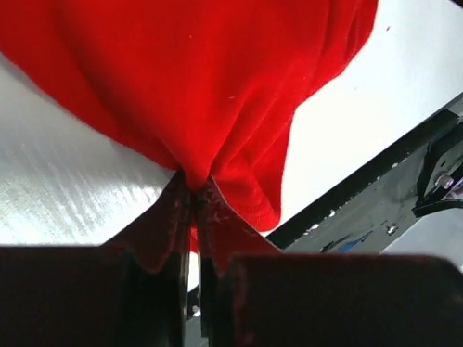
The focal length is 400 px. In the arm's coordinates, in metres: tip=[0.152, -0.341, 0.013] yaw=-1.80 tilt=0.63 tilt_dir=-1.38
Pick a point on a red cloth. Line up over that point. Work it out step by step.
Red cloth: pixel (173, 41)
Going straight down, the gripper lands at: (186, 173)
Gap right in the picture ~ -0.007 m
Gap up in the picture ~ 0.057 m
Picture right, in the arm's axes = (cos(yaw), sin(yaw)) = (cos(-1.80), sin(-1.80)) = (-0.227, -0.974)
Picture up, in the arm's axes = (-sin(yaw), cos(yaw)) = (0.974, -0.227)
Move = gap right * picture right + gap up * picture up = -0.007 * (-0.227, -0.974) + 0.057 * (0.974, -0.227) = (0.057, -0.006) m
Goal = tip + move = (0.152, -0.341) + (0.057, -0.006) = (0.209, -0.347) m
Distance to move = sqrt(0.057**2 + (-0.006)**2) = 0.057 m
Lined up to begin with (within 0.02 m)? 0.057 >= 0.02, so no
